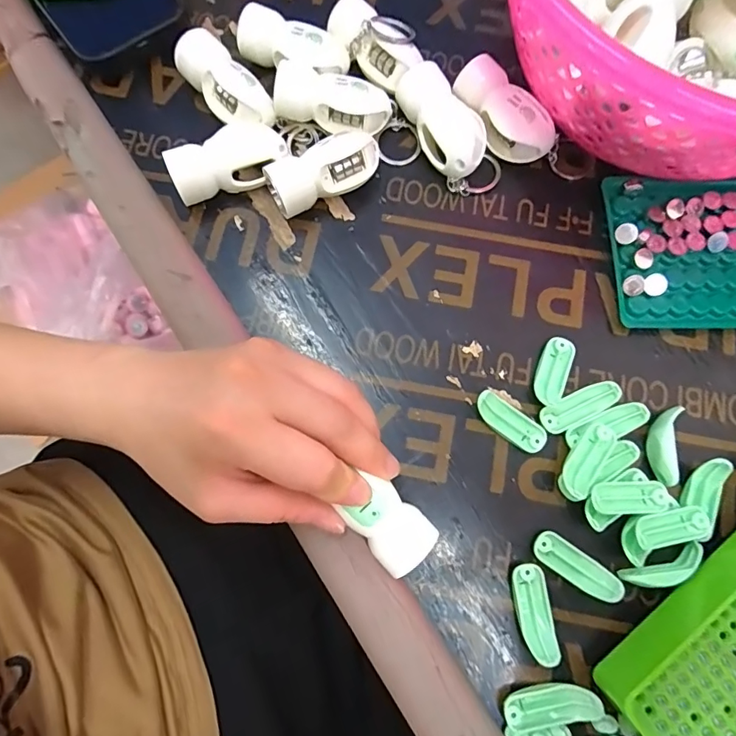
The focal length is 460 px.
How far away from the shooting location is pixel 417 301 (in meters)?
0.27

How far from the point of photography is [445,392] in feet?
0.83

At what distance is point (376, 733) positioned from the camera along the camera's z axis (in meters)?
0.32

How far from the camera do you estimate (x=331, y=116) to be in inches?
10.74

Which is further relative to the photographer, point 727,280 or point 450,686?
point 727,280

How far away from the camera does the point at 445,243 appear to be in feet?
0.90

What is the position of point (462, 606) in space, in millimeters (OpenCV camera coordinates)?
(46, 117, 228)

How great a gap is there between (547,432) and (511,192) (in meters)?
0.15

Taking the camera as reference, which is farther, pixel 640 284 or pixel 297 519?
pixel 640 284

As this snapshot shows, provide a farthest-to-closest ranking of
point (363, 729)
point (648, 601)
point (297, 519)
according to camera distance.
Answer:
1. point (363, 729)
2. point (648, 601)
3. point (297, 519)

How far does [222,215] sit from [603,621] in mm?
298

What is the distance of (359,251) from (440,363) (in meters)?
0.08

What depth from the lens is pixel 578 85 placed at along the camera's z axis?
226 mm

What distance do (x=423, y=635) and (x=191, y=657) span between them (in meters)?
0.14

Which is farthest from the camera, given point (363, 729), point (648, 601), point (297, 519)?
point (363, 729)

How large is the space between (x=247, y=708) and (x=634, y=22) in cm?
42.1

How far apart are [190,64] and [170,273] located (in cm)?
12.7

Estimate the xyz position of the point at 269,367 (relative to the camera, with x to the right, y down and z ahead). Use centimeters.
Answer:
(-3.9, 0.0, 18.4)

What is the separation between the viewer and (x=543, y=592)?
22.2cm

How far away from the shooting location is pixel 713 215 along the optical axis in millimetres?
269

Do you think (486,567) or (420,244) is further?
(420,244)

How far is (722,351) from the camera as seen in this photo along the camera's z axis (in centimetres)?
25.9

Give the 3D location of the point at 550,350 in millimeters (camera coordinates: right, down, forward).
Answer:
(100, -9, 254)
